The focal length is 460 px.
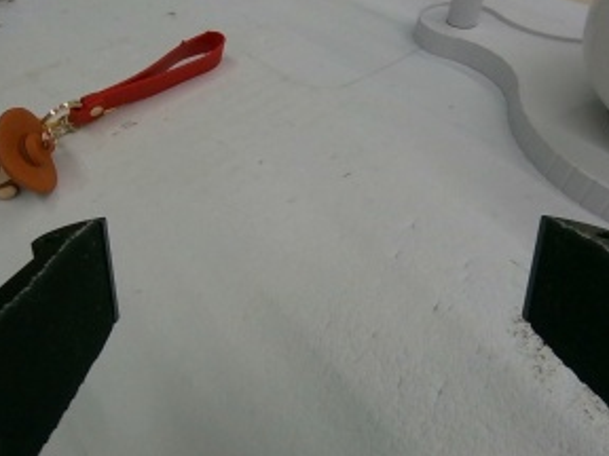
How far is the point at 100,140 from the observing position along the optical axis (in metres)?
0.243

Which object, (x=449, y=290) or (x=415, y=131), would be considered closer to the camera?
(x=449, y=290)

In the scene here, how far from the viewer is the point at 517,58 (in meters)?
0.286

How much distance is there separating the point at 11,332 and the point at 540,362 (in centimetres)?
16.5

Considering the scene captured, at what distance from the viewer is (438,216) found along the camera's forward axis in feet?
0.695

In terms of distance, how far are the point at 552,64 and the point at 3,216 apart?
1.028 feet

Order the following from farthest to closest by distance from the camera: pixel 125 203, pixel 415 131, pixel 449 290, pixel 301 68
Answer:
pixel 301 68 > pixel 415 131 > pixel 125 203 > pixel 449 290

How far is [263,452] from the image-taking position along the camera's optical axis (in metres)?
0.142

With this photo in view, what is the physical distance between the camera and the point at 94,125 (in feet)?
0.824

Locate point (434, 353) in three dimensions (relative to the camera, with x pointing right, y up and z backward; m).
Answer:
(0.046, -0.044, -0.167)

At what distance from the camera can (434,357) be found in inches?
6.54

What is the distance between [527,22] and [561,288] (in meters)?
0.321

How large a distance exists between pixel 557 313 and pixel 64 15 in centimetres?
39.5

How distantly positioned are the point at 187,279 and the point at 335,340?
64mm

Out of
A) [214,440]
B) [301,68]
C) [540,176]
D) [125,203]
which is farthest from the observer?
[301,68]

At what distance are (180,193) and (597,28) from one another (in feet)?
0.675

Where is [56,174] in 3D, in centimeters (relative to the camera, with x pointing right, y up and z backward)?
(-12.2, 2.6, -21.5)

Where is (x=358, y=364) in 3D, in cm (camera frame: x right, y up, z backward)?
(1.8, -4.8, -16.3)

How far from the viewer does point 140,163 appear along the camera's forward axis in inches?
9.06

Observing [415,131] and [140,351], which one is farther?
[415,131]

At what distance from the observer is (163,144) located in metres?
0.241

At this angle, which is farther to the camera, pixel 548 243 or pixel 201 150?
pixel 201 150

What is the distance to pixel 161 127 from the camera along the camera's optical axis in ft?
0.821
